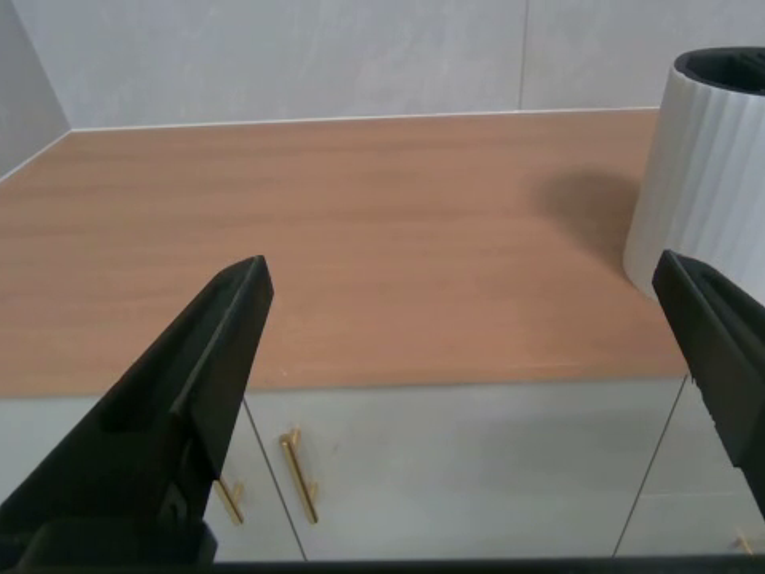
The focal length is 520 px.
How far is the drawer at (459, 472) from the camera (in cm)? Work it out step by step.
True span ≈ 39.1 cm
Edge pixels: (277, 478), (646, 467)
Span in the image = √((646 − 277)² + (478 − 467)²) = 369 px
Distance = focal length × true span ÷ span in the image = 520 × 39.1 ÷ 369 = 55.1 cm
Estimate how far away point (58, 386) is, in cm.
42.3
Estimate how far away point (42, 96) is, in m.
0.845
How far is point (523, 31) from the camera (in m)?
0.838
